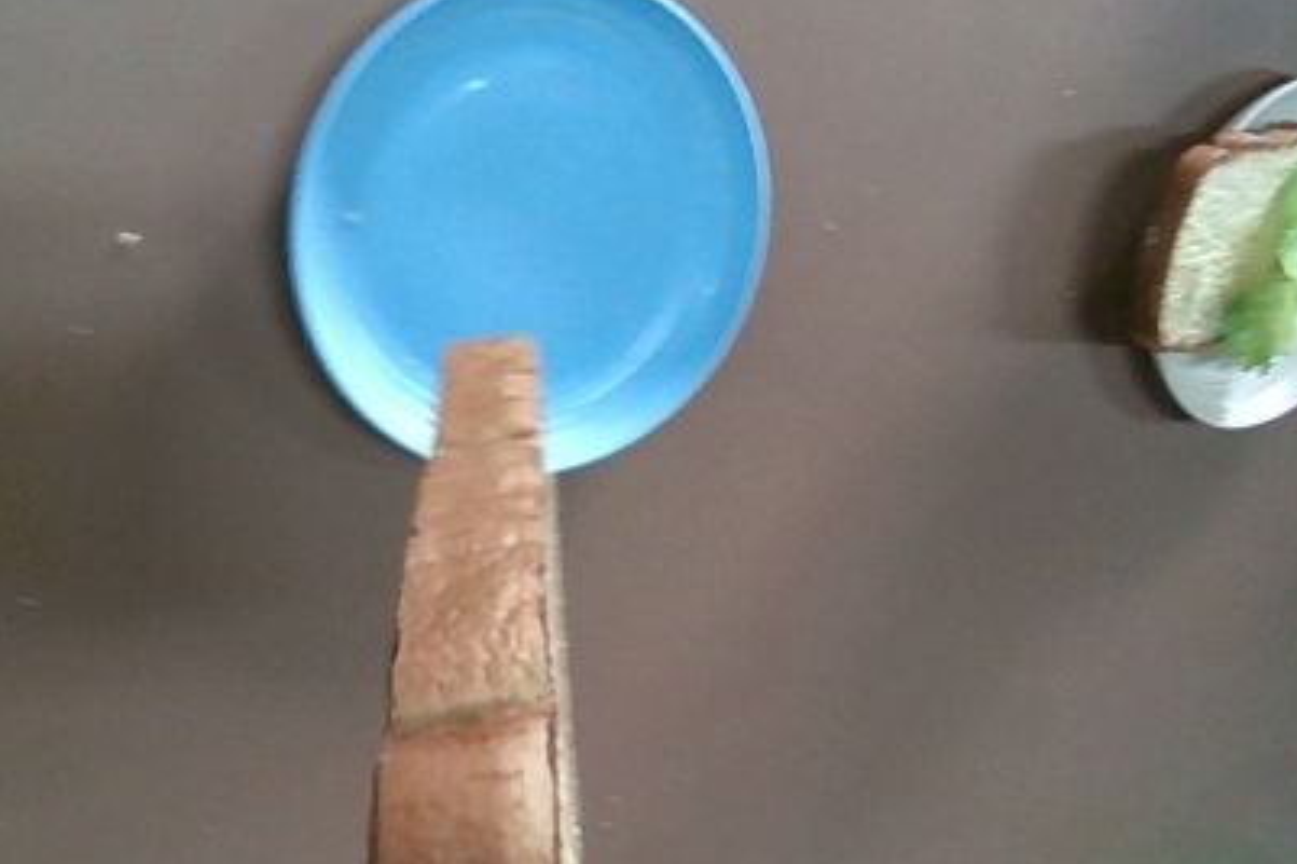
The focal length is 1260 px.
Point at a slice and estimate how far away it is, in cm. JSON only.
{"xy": [1211, 224], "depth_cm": 60.7}
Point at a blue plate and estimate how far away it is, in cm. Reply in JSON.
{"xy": [535, 160], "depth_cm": 49.2}
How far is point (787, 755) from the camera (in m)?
0.694
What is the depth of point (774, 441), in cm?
60.7
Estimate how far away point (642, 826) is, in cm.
66.4
